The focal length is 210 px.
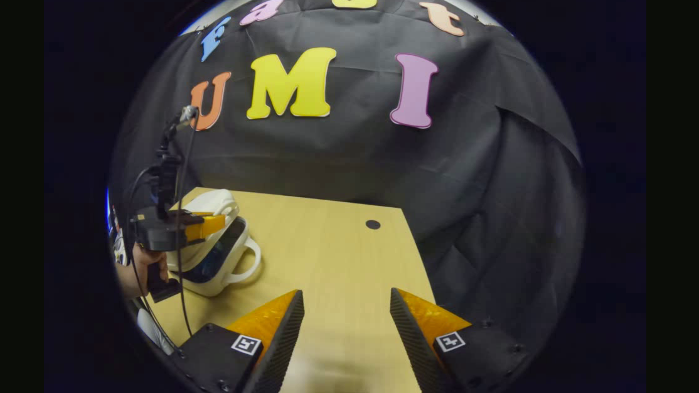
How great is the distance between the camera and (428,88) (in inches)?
25.98

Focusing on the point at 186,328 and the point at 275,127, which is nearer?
the point at 186,328

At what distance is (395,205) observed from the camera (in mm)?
892

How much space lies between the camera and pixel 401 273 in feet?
1.78

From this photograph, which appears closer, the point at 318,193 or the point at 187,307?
the point at 187,307

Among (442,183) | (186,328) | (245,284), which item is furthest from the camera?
(442,183)

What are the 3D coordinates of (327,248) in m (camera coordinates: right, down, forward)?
(-0.067, 0.177, 0.602)

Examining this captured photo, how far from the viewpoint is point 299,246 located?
594 millimetres

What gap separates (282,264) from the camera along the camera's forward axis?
514mm

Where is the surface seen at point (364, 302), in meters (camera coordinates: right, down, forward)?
(0.038, 0.285, 0.432)

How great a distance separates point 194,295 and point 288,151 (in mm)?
661

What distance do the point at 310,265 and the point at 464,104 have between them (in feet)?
2.94

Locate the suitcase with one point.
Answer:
[219, 277]

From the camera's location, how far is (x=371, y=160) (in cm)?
80.0

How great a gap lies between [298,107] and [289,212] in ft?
1.51

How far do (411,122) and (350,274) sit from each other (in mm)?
645

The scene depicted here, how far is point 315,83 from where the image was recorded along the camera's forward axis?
2.194 feet

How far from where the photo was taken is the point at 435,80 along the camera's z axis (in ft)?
2.10
